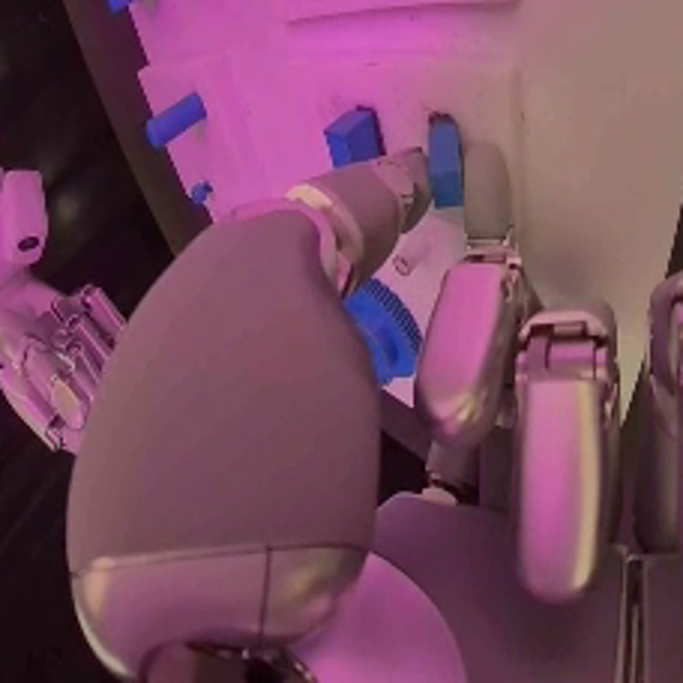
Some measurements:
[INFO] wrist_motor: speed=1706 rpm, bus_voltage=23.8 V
depth from camera for the small blue peg at (444, 160) approx. 12 centimeters
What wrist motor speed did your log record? The log recorded a wrist motor speed of 1706 rpm.
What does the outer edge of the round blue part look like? It is lined with small, evenly spaced teeth.
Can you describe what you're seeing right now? I see a grey robotic hand reaching over a pale surface with several blue parts on it, under pinkish-purple light, with another robotic hand off to the left.
Farther one, pixel (396, 396) or pixel (528, 238)? pixel (396, 396)
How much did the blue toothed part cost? Can't tell from a photo.
